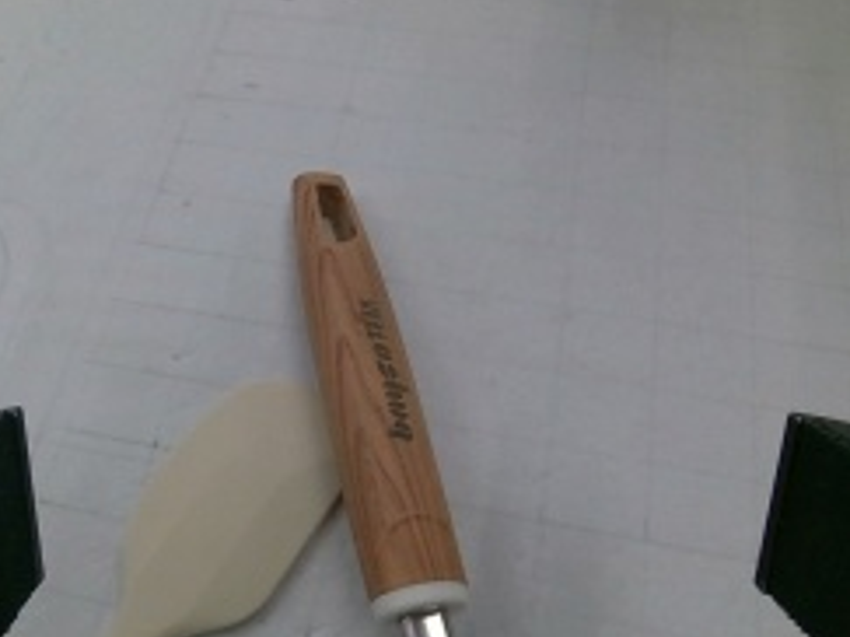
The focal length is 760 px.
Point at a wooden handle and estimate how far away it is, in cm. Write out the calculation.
Pixel: (376, 414)
Opposite edges: (326, 403), (410, 381)
Apparent span = sqrt((410 - 326)**2 + (403 - 381)**2) = 87 px
True span ~ 2.0 cm
Depth = focal length * true span / apparent span = 760 * 2.0 / 87 = 17.5 cm
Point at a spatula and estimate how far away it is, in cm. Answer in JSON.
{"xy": [243, 491], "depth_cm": 18.2}
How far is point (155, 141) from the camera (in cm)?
23.3
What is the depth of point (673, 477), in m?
0.18
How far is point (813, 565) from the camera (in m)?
0.09
